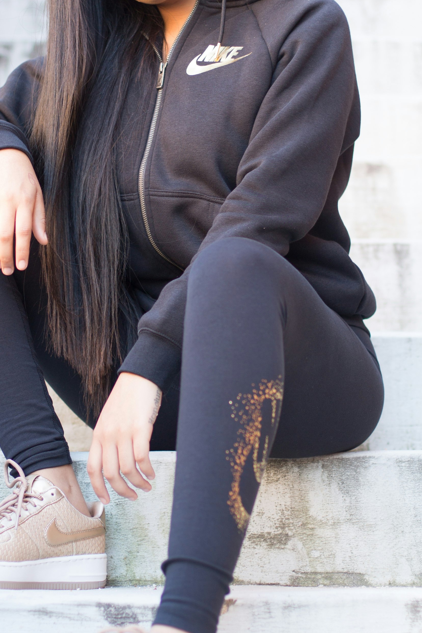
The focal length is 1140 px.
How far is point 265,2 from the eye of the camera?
1.61m

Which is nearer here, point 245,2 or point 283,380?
point 283,380

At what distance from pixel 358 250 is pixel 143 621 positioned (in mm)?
912

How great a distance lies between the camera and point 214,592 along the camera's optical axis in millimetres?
1153

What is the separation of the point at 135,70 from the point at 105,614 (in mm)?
798

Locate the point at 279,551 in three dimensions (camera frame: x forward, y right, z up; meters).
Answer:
(1.49, 0.09, -0.30)

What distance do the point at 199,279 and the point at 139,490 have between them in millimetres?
364

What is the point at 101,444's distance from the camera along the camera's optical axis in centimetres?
130

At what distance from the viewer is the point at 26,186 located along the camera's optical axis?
147 cm

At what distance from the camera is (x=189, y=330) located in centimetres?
122

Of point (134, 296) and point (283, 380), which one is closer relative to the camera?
point (283, 380)

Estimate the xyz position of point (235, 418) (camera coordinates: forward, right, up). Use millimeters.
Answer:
(1181, 25, -103)

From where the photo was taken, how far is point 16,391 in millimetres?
1462

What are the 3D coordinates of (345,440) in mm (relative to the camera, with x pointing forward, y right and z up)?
(1480, 172, -158)

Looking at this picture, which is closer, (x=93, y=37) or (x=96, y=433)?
(x=96, y=433)

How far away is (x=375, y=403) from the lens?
148 cm

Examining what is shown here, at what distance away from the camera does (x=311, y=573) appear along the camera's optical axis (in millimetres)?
1494

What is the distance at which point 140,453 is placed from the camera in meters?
1.29

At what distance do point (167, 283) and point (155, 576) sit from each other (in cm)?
40

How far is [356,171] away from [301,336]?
3.37 feet

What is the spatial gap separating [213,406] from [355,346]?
309mm
